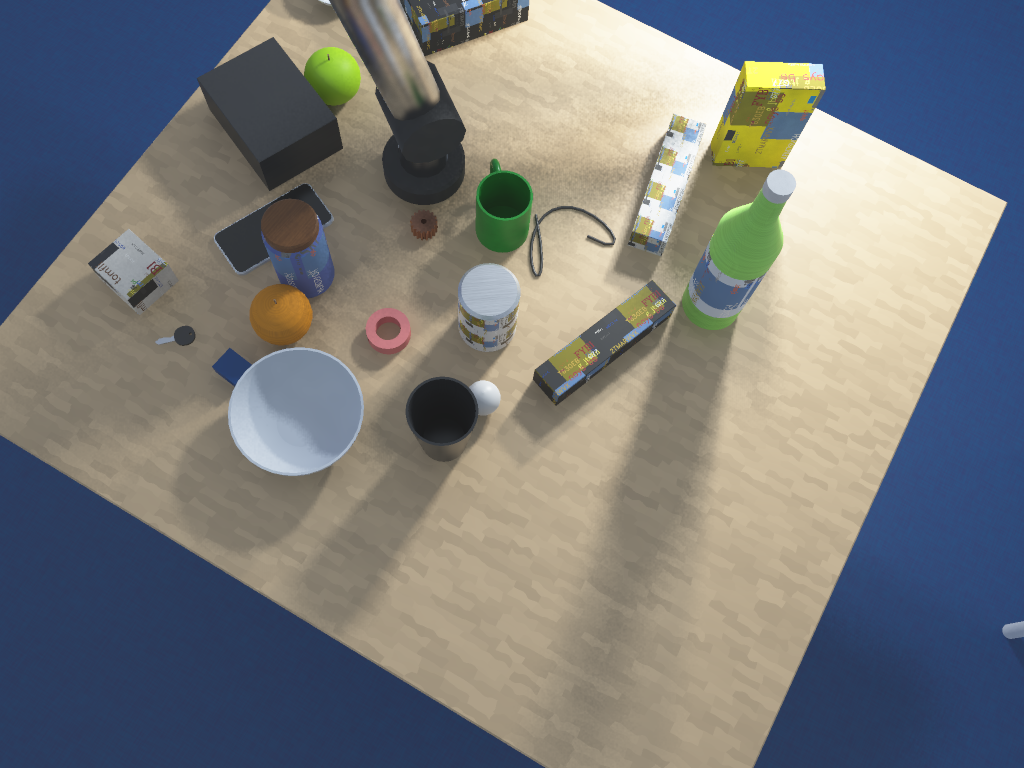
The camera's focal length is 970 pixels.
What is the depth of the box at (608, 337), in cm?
126.4
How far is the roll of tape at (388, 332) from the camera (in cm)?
127.2
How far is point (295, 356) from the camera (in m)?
1.181
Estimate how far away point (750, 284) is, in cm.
113.3
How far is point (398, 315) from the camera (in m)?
1.226
